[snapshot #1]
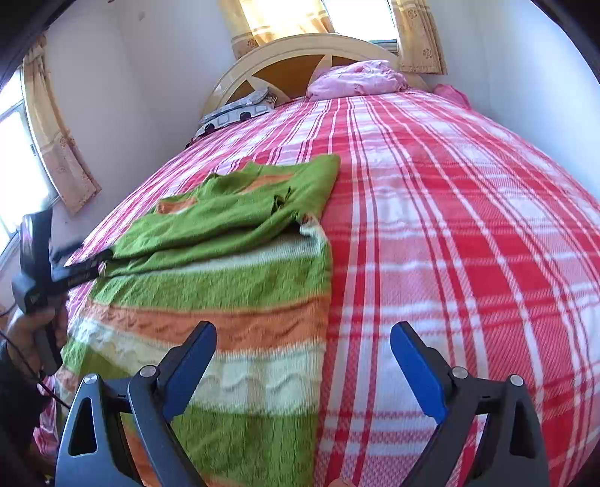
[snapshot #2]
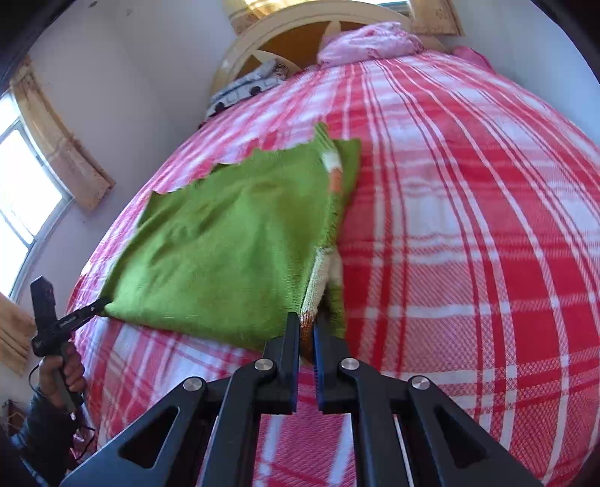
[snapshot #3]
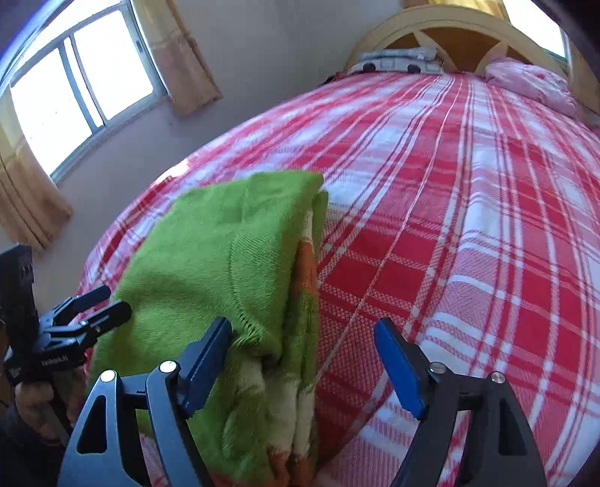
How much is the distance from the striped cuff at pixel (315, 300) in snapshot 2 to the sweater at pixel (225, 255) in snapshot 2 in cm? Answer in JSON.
{"answer_cm": 10.7}
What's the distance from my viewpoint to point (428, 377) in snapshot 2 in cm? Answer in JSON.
{"answer_cm": 9.4}
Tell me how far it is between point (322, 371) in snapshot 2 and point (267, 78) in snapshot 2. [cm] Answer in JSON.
{"answer_cm": 156.3}
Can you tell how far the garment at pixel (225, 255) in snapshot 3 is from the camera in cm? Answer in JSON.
{"answer_cm": 16.1}
